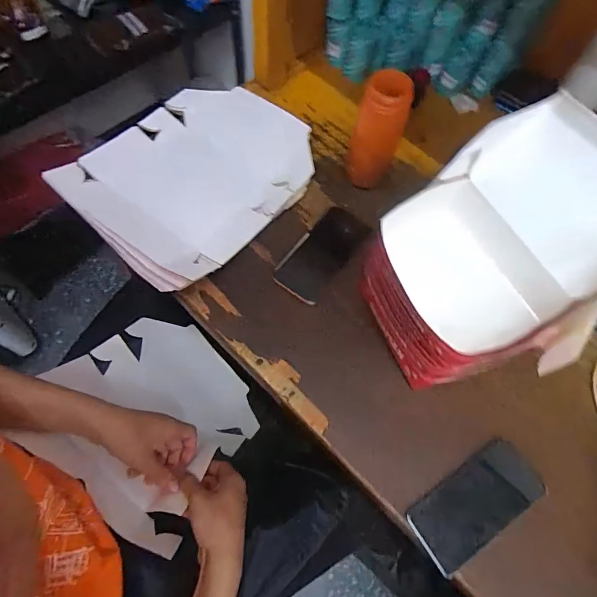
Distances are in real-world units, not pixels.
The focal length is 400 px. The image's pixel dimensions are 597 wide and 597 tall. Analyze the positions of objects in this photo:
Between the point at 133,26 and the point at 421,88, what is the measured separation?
875mm

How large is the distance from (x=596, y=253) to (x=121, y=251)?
554mm

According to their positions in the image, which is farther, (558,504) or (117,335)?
(117,335)

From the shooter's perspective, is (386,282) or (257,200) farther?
(257,200)

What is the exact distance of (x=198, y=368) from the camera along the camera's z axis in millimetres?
736

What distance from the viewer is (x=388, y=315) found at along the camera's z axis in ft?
1.64

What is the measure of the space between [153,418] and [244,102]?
1.767ft

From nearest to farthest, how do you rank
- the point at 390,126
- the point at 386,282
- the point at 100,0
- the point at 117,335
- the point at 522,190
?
the point at 522,190
the point at 386,282
the point at 390,126
the point at 117,335
the point at 100,0

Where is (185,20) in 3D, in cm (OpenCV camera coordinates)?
(-33.3, -81.8, 117.2)

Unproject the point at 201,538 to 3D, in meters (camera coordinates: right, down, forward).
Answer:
(-0.111, 0.275, 0.457)

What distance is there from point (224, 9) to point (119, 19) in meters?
0.31

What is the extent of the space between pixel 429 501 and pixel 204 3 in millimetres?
1462

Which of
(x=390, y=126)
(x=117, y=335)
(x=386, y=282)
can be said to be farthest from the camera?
(x=117, y=335)

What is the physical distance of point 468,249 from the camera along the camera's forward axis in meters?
0.45

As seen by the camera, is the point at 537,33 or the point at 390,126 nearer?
the point at 390,126

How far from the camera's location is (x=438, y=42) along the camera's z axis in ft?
2.43

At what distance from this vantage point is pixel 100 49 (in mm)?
1147

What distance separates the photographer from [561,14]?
650 mm

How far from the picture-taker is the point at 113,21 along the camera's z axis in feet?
3.81

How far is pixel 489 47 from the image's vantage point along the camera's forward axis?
2.350ft

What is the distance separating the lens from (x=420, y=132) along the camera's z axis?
34.79 inches

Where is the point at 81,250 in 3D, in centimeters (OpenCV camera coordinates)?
(-76.0, -16.7, 139.5)

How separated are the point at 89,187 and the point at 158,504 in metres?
0.47
